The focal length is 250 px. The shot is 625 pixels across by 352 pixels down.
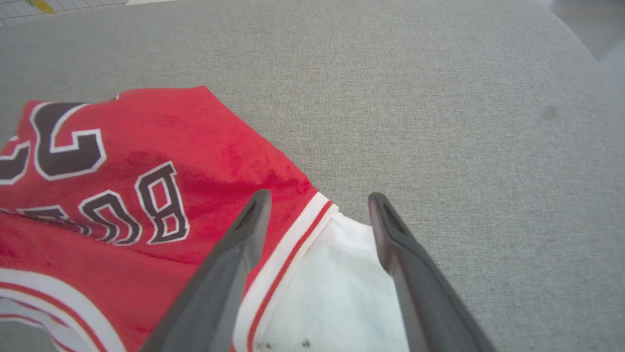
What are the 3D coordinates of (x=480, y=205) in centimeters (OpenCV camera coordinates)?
(12.2, 2.2, 17.9)

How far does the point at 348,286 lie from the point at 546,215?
0.157m

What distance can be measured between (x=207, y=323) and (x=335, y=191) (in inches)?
5.22

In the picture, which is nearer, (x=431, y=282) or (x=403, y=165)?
(x=431, y=282)

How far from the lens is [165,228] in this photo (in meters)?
0.163

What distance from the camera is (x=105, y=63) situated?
258 mm

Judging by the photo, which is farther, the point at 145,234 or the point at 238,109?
the point at 238,109

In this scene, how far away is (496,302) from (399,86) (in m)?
0.183

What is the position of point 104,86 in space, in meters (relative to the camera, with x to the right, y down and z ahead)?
(-0.208, -0.089, 0.238)

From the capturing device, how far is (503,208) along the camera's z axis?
0.179 meters

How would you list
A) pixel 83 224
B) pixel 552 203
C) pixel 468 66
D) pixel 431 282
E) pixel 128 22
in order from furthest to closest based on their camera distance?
pixel 128 22 > pixel 468 66 > pixel 552 203 > pixel 83 224 > pixel 431 282

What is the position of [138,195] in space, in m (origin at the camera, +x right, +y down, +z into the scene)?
(-0.110, 0.013, 0.154)

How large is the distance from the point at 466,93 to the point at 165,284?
0.282 metres

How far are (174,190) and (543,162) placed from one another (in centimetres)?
27.8

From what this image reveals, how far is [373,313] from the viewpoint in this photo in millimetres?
140

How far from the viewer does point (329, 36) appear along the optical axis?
0.264 m

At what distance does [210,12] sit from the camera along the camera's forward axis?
0.982 ft

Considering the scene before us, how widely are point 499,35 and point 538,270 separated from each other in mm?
252

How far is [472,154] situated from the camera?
7.79 inches

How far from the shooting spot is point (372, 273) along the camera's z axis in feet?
0.480

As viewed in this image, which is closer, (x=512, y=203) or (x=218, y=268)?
(x=218, y=268)

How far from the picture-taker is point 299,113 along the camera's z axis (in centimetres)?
21.5

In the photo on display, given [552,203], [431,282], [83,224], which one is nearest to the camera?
[431,282]
